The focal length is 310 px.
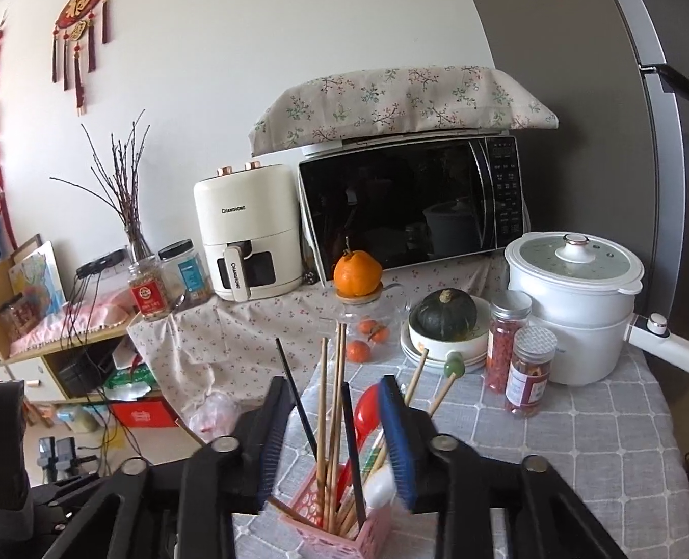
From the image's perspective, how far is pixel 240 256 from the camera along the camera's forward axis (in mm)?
596

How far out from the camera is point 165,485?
0.062 m

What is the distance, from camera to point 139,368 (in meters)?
0.735

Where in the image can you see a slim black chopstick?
(351,447)

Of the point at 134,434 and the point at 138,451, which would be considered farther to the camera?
the point at 134,434

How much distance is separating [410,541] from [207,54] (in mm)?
1156

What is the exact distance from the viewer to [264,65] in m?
0.726

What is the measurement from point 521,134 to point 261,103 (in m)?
0.733

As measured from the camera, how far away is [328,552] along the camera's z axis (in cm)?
21.7

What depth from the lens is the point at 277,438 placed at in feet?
0.299

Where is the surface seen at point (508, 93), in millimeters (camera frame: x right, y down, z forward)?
(319, -368, 472)

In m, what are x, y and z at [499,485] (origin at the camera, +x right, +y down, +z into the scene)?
(0.040, 0.051, 0.059)

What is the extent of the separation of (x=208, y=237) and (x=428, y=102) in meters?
0.532

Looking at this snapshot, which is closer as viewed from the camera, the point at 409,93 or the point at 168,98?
the point at 409,93

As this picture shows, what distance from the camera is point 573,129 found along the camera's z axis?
0.512m

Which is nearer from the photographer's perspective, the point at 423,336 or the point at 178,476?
the point at 178,476

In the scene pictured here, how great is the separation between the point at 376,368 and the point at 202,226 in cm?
48.3

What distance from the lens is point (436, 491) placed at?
0.060 m
